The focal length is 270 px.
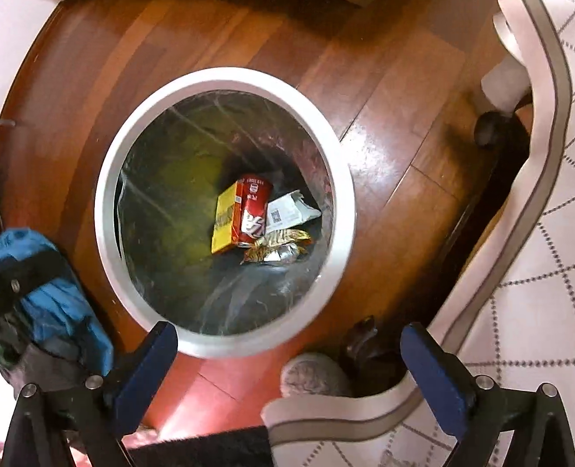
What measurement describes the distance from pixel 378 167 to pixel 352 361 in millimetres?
329

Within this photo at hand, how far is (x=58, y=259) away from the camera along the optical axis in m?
0.51

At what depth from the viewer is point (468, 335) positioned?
145 mm

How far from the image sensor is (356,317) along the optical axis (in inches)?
17.25

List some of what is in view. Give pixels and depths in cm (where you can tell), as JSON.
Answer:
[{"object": "round white-rimmed bin", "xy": [109, 194], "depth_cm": 22.3}, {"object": "red can", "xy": [254, 212], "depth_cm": 38.0}, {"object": "yellow box", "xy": [226, 223], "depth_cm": 37.1}, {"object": "white patterned cloth", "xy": [553, 221]}, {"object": "grey slipper", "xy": [312, 377], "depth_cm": 39.6}, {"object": "blue jacket", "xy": [54, 300]}]

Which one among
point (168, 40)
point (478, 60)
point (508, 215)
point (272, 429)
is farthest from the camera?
point (168, 40)

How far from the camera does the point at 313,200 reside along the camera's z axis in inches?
14.42

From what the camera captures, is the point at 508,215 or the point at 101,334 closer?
the point at 508,215

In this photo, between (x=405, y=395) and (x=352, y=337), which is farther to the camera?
(x=352, y=337)

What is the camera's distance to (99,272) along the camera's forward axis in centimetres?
55.2

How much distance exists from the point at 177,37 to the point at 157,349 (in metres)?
0.68

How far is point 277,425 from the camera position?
0.20 meters

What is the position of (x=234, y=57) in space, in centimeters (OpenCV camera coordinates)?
(-10.7, -35.6, 45.3)

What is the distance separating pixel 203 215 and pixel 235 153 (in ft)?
0.33

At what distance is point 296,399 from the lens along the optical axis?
0.721 ft

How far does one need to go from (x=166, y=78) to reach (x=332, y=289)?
57.7 cm

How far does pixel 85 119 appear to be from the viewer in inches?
21.46

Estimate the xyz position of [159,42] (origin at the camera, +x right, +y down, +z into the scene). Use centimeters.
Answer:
(-31.3, -47.5, 48.7)
